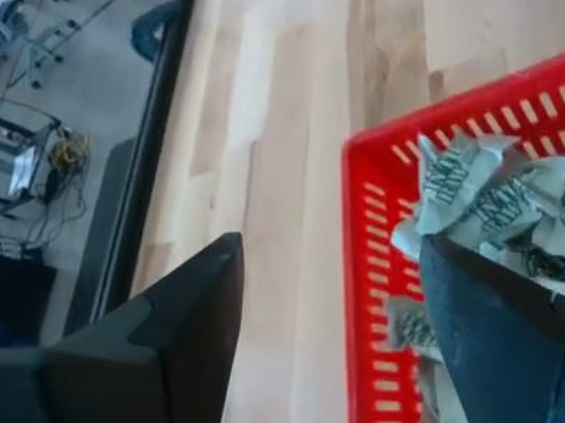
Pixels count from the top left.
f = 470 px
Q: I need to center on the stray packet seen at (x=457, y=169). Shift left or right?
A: right
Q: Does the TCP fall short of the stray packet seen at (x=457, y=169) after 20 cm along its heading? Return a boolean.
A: false
